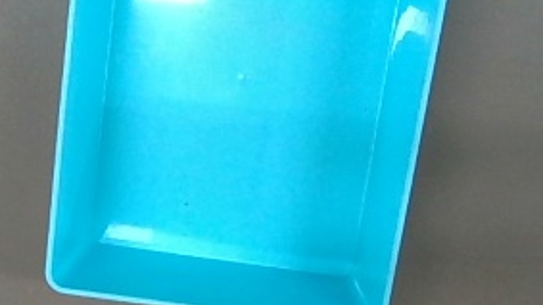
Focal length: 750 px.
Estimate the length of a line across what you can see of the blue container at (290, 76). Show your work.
Actual span ≈ 24.3 cm
Endpoints: (67, 49), (427, 94)
Span in the image = √((427 - 67)² + (94 - 49)²) = 363 px
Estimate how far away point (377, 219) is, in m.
0.56
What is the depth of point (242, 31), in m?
0.58
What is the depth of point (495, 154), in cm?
59.6
